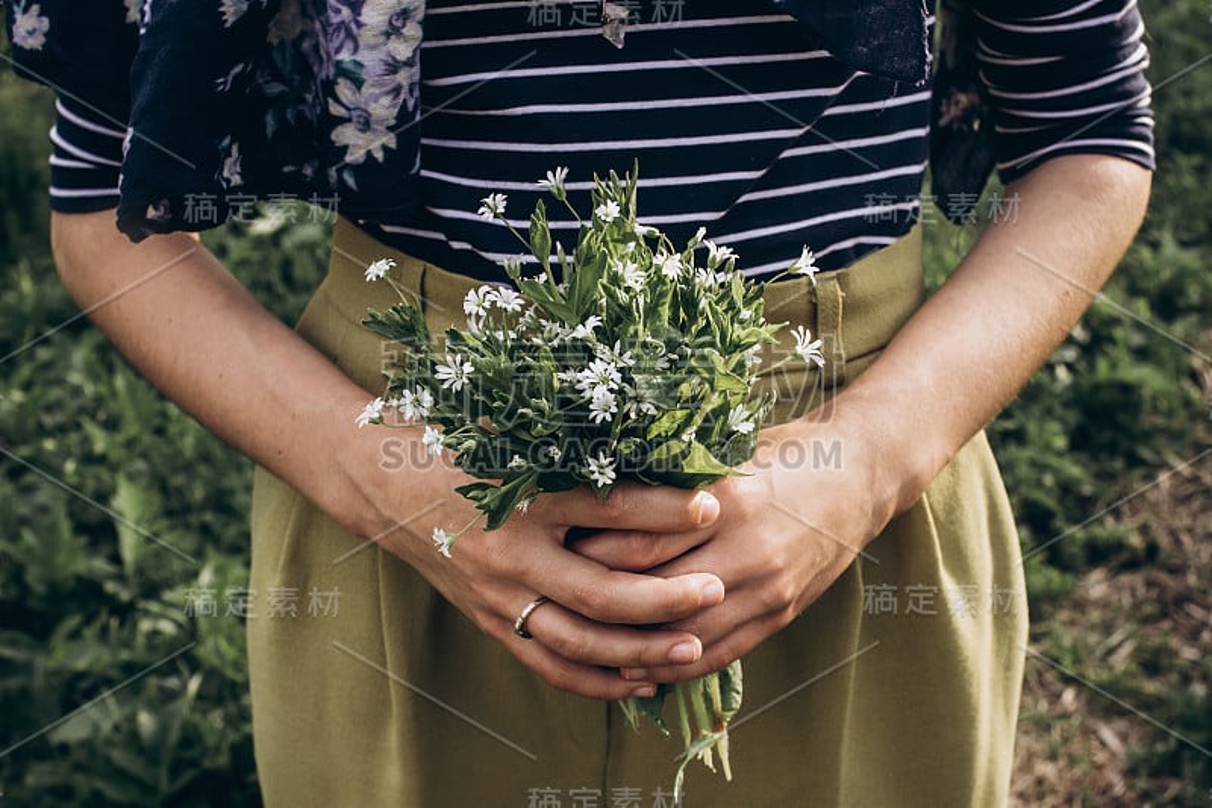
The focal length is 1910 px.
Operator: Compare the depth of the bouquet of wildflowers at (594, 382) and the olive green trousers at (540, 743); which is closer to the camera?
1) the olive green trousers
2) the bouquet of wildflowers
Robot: 2) the bouquet of wildflowers
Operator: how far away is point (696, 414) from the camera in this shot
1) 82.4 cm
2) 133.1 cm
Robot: 1) 82.4 cm
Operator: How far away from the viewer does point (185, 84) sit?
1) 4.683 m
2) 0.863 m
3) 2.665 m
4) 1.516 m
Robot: 2) 0.863 m
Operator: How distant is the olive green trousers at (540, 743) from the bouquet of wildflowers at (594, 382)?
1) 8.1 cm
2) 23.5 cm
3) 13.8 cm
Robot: 2) 23.5 cm
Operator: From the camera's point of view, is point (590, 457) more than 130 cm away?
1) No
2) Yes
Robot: 1) No
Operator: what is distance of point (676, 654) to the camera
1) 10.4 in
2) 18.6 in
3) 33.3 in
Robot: 3) 33.3 in
